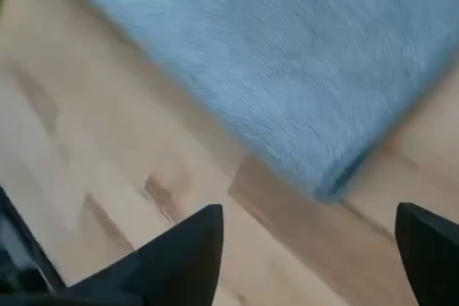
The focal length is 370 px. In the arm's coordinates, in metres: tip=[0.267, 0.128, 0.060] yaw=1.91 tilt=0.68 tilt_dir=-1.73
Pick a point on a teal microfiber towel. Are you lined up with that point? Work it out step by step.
Teal microfiber towel: at (306, 37)
Going straight down, the gripper lands at: (392, 190)
Gap right in the picture ≈ -0.045 m
Gap up in the picture ≈ 0.075 m
Picture right, in the arm's axes = (cos(yaw), sin(yaw)) = (cos(1.91), sin(1.91)) = (-0.333, 0.943)
Picture up, in the arm's axes = (-sin(yaw), cos(yaw)) = (-0.943, -0.333)
Move = gap right * picture right + gap up * picture up = -0.045 * (-0.333, 0.943) + 0.075 * (-0.943, -0.333) = (-0.056, -0.067) m
Target = tip + move = (0.267, 0.128) + (-0.056, -0.067) = (0.211, 0.061) m
Length of the move = sqrt((-0.056)^2 + (-0.067)^2) = 0.087 m
Lined up (within 0.02 m)? 0.087 >= 0.02, so no
